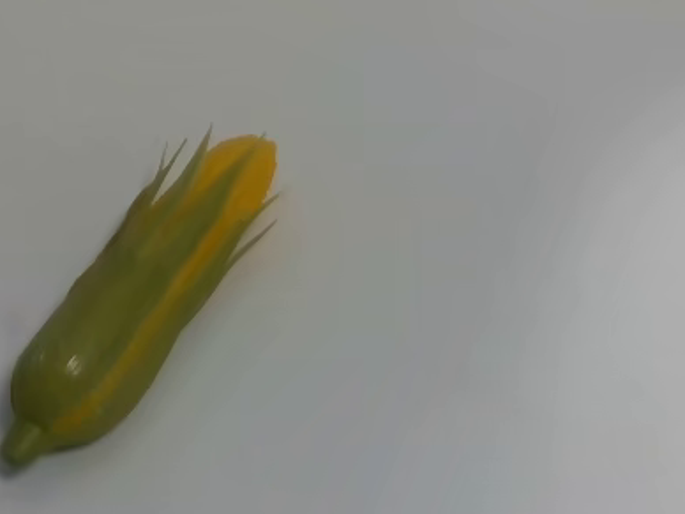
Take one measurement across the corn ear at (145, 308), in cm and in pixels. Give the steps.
Actual span ~ 4.8 cm
Edge pixels: (89, 266), (179, 334)
Apparent span = sqrt((179 - 89)**2 + (334 - 266)**2) = 113 px
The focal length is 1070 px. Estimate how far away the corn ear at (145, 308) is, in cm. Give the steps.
Distance from the camera = focal length * actual span / apparent span = 1070 * 4.8 / 113 = 45.5 cm
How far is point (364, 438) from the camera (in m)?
0.460
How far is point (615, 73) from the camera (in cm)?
64.3
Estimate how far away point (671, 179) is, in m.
0.585
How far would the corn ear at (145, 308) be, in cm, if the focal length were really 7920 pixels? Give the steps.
Distance from the camera = focal length * actual span / apparent span = 7920 * 4.8 / 113 = 336.4 cm
